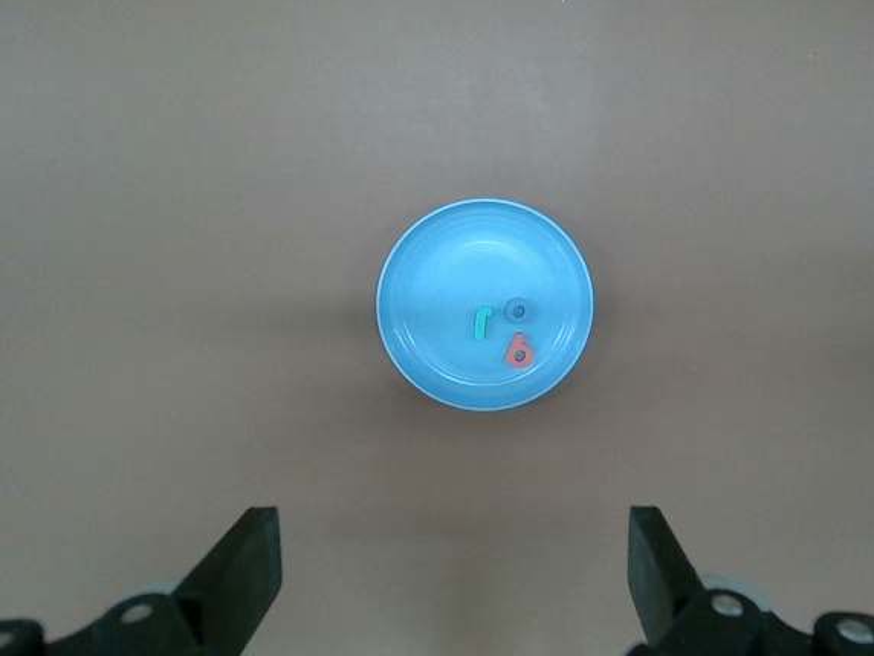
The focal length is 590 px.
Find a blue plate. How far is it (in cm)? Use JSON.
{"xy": [483, 289], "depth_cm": 55.8}
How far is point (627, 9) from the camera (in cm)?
52.4
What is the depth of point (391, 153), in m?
0.538
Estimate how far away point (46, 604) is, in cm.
60.2
